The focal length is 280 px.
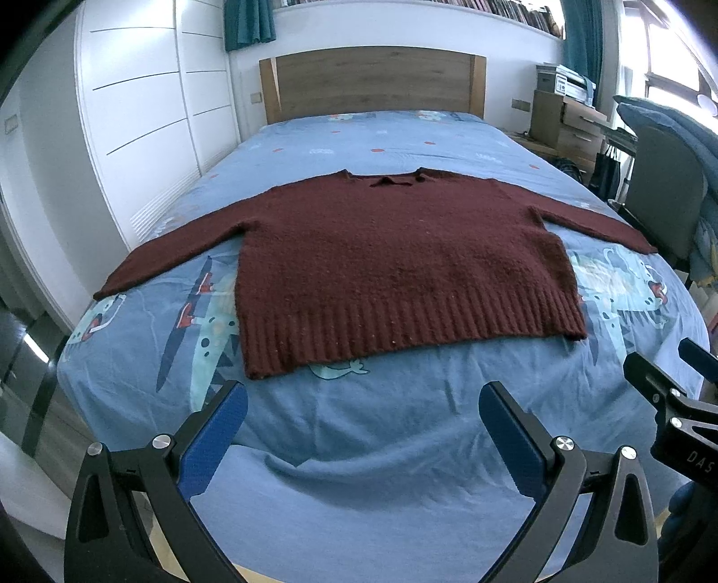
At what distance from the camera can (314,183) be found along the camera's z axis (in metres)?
0.51

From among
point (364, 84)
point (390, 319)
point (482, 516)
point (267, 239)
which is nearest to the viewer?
point (482, 516)

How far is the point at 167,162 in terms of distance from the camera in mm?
913

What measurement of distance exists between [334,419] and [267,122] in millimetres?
2054

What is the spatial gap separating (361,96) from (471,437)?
190.4 centimetres

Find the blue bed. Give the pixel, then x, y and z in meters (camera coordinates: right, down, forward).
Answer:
[359,440], at (-0.002, 0.117, 0.209)

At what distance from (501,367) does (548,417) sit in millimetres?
70

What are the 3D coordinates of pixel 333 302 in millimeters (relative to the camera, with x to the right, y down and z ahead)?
(-30, 2, 283)

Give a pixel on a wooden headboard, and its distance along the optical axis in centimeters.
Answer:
(373, 83), 136.7 centimeters

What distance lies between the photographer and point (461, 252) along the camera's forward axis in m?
0.32

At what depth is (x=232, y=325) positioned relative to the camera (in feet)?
0.93

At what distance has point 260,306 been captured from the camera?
0.28m

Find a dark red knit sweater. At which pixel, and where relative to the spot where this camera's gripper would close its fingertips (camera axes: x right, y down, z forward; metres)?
[395,265], offset (0.038, -0.075, 0.181)

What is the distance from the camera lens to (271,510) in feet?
0.56

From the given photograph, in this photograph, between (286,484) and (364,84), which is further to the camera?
(364,84)

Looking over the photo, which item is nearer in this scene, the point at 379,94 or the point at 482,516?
the point at 482,516

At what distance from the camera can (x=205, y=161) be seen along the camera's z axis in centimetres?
124.1

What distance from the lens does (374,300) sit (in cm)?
28.0

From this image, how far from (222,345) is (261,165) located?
65.2cm

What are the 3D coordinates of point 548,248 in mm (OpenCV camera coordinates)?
(254, -71, 309)
